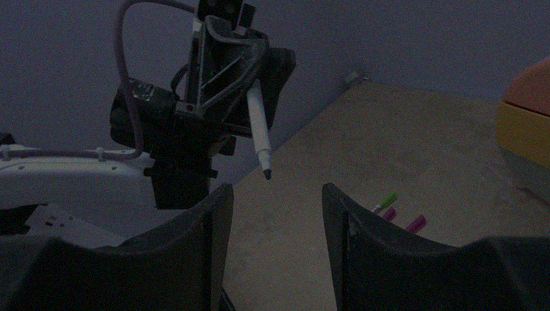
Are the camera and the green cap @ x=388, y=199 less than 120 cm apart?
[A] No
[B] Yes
[B]

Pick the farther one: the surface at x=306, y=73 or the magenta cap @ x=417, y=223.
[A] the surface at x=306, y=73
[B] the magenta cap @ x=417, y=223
[A]

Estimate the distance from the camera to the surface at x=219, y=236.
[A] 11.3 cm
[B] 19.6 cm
[A]

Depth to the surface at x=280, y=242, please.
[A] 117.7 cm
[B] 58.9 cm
[B]

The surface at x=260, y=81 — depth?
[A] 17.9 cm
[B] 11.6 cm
[A]

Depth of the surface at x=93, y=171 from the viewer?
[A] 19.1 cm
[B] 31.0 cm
[B]

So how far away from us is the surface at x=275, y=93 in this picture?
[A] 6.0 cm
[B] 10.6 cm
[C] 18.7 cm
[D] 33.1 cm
[C]

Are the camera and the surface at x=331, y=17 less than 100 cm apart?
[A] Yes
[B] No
[A]

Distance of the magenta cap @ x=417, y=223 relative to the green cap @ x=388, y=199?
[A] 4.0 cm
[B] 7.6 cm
[B]

